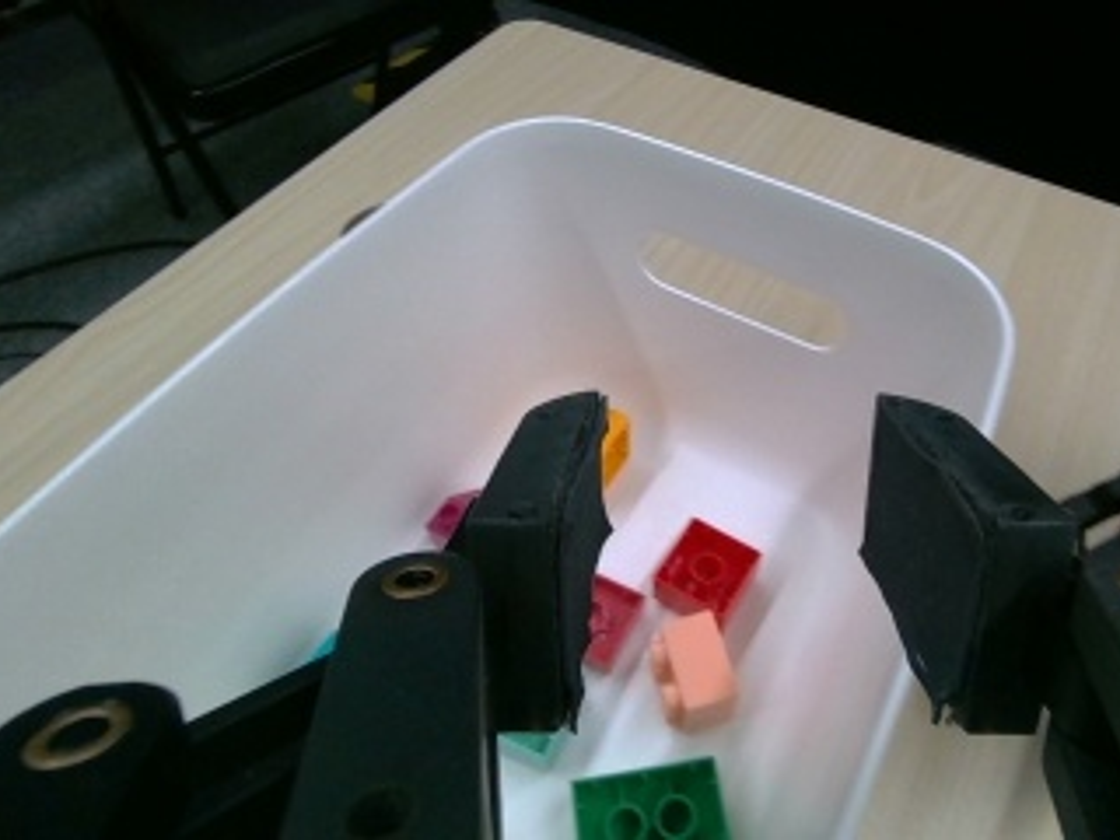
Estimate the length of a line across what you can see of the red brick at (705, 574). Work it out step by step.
Actual size ≈ 3.2 cm
Endpoints: (666, 553), (740, 593)
Size in pixels = √((740 - 666)² + (593 - 553)²) = 84 px
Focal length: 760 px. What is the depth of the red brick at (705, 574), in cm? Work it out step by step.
Distance = focal length × actual size / size in pixels = 760 × 3.2 / 84 = 29.0 cm
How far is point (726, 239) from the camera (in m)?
0.264
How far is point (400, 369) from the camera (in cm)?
26.2
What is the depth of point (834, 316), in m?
0.412
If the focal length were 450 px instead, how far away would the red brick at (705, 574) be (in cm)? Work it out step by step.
Distance = focal length × actual size / size in pixels = 450 × 3.2 / 84 = 17.1 cm
